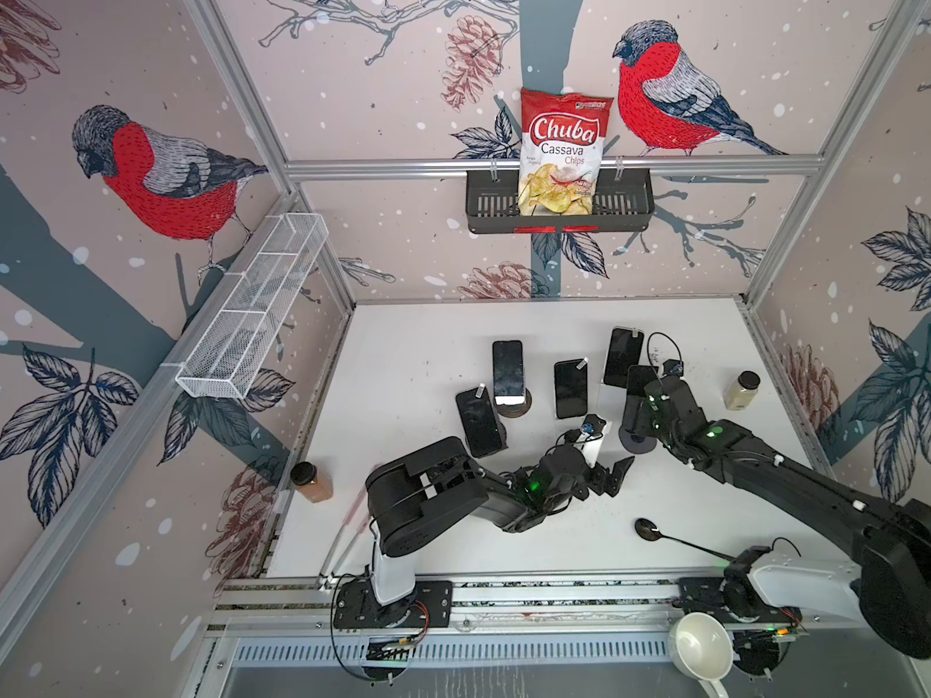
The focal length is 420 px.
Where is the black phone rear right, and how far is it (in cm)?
(619, 362), 97.6 cm
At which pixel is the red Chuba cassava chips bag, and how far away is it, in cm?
(562, 135), 84.4 cm
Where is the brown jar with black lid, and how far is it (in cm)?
(304, 474), 80.3 cm
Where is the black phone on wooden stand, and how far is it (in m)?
(508, 356), 0.961 m
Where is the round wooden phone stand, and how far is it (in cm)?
(511, 406), 95.8 cm
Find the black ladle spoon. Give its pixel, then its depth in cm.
(646, 529), 81.0 cm
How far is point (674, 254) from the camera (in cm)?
117.4
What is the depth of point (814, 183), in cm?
96.9
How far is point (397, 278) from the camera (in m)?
1.230
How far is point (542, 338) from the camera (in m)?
1.163
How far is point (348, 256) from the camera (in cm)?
115.8
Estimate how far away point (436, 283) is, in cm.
123.0
